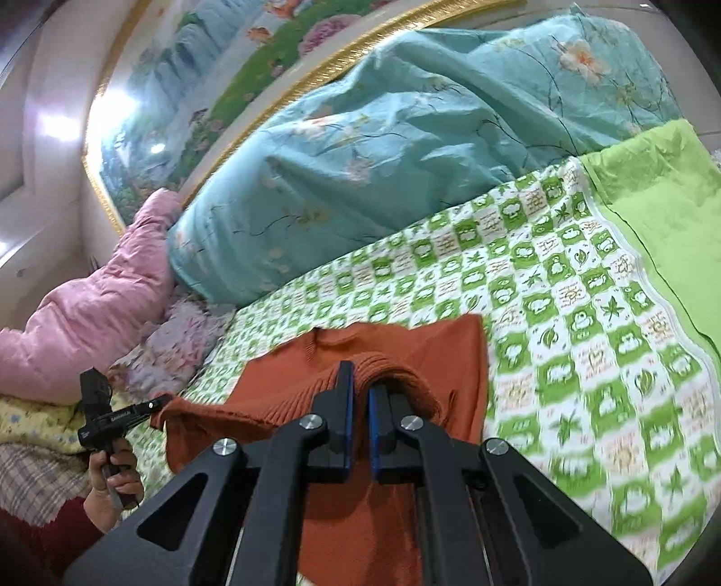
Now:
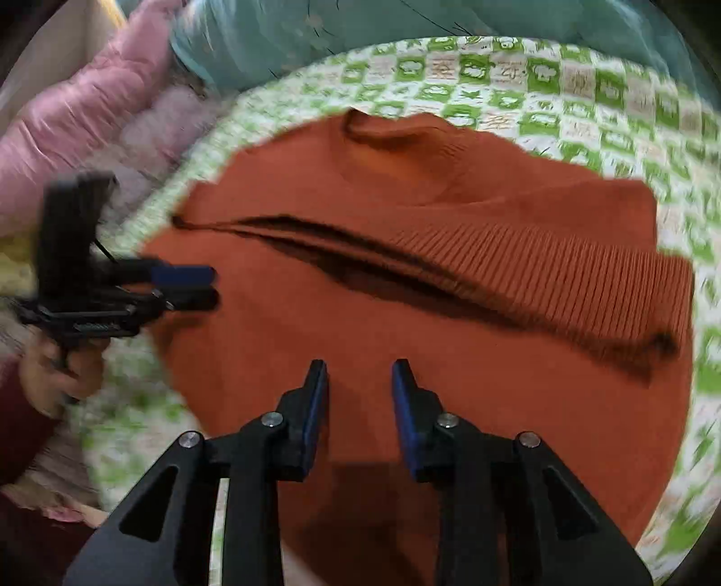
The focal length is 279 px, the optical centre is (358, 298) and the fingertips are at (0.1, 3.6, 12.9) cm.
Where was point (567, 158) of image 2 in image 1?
[439, 317]
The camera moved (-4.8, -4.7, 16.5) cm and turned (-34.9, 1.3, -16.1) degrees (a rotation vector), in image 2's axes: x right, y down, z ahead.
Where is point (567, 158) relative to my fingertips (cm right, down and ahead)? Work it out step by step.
In image 1: (439, 317)
Lens distortion: too large to triangulate
Depth ≈ 15.2 cm
Right of the camera ≈ 16.6 cm
Down from the camera ≈ -11.1 cm
Offset = (right, down, depth) - fingertips = (16.6, -11.1, 15.2) - (0.1, 3.6, 12.9) = (16.5, -14.7, 2.3) cm
Would closing now pinch that exact spot? no
